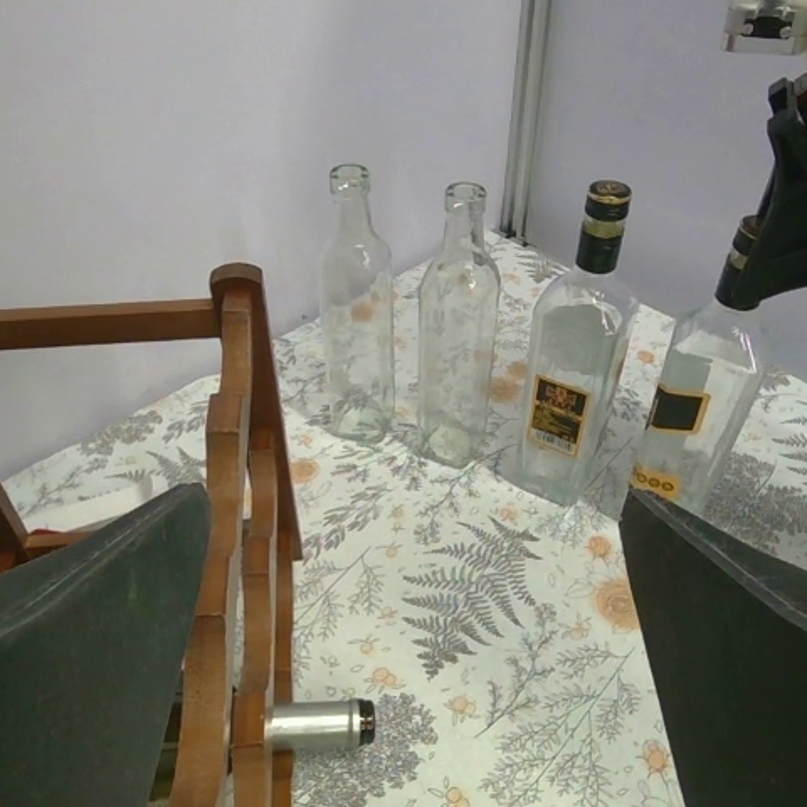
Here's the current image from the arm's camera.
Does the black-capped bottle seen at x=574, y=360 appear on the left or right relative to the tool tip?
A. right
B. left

A

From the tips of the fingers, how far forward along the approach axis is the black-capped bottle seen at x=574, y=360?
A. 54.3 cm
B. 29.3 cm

B

